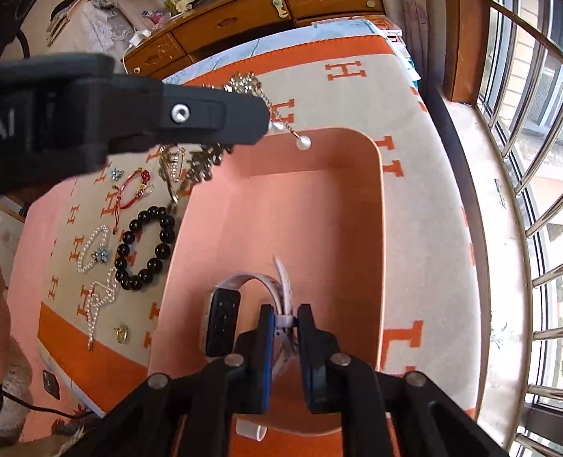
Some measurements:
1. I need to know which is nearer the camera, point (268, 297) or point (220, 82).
point (268, 297)
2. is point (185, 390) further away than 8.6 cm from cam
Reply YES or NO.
NO
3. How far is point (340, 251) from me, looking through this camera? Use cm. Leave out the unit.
16.0
